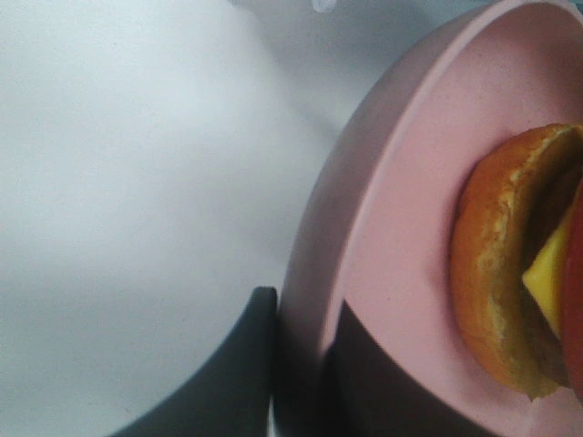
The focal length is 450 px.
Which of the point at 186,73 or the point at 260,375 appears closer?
the point at 260,375

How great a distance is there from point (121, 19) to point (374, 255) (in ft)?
0.58

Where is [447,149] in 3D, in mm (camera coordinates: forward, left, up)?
(154, -52, 18)

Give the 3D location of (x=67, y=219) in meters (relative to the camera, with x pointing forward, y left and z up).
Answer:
(0.233, 0.114, -0.009)

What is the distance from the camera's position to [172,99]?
0.25 m

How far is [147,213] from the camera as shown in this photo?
25.4 cm

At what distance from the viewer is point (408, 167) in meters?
0.14

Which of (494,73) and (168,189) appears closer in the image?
(494,73)

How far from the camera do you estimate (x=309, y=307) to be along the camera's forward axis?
0.09 meters

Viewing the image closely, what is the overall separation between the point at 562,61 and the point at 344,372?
13.8 cm

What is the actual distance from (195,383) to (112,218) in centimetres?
19.0

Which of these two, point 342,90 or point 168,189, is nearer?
point 168,189

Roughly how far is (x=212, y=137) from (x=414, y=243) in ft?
0.50

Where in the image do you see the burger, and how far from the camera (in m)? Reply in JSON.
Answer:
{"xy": [510, 283], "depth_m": 0.147}

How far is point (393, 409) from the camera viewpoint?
67mm

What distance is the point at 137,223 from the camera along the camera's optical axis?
252mm

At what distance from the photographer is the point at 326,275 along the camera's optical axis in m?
0.09

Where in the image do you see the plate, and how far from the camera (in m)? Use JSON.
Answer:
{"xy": [401, 228], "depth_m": 0.148}

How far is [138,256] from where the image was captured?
256 mm
